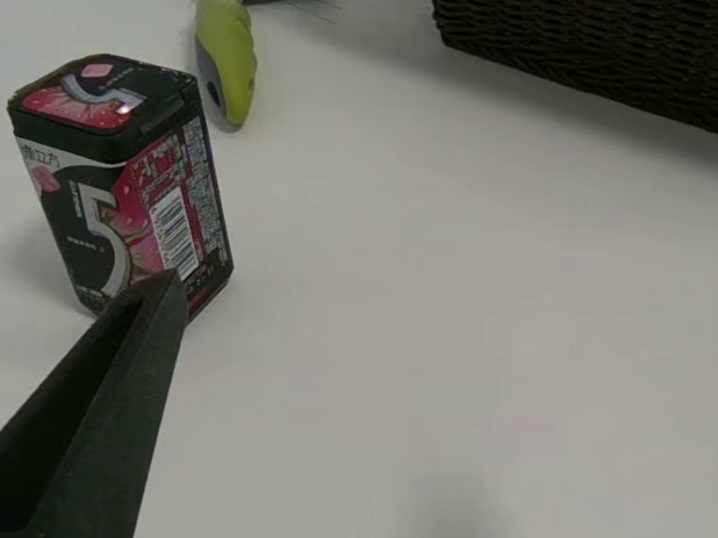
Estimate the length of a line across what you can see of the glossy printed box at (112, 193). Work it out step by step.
Real size ≈ 5.2 cm
Opposite edges: (43, 209), (215, 171)
Size in pixels = √((215 − 43)² + (209 − 171)²) = 176 px
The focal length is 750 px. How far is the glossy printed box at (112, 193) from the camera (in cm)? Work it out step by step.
Depth = focal length × real size ÷ size in pixels = 750 × 5.2 ÷ 176 = 22.2 cm
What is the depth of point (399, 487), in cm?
21.2
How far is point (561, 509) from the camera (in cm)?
20.8
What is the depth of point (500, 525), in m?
0.20
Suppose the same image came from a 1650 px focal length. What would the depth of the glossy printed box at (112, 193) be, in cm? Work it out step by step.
Depth = focal length × real size ÷ size in pixels = 1650 × 5.2 ÷ 176 = 48.8 cm
